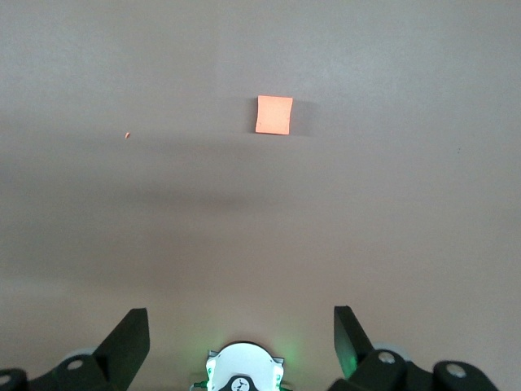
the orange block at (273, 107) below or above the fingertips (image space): above
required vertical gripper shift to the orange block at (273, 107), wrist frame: 16.8 centimeters up
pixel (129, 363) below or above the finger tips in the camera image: below
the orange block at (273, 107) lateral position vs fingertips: 3.4 centimeters right
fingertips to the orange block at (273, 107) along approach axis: 40.3 centimeters
